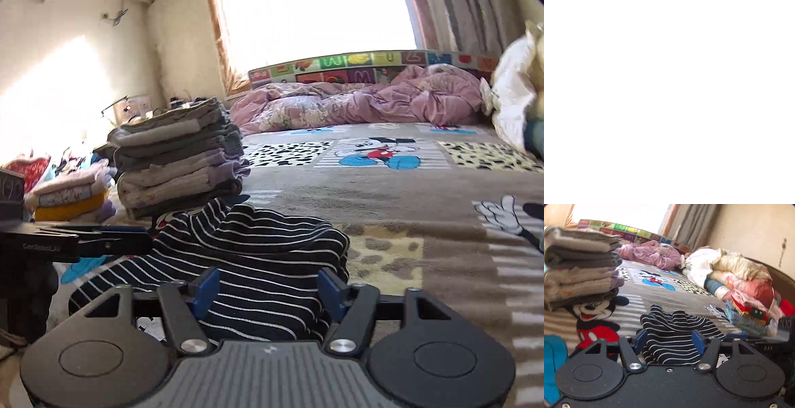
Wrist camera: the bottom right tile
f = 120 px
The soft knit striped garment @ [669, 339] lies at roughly 19.7 cm from the camera.
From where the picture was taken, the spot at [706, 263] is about 97.3 cm away.
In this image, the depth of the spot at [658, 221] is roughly 143.7 cm.
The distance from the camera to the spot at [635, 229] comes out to 127.2 cm.
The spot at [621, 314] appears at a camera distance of 27.0 cm.
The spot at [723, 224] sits 149.3 cm from the camera.
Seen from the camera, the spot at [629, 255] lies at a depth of 110.3 cm.
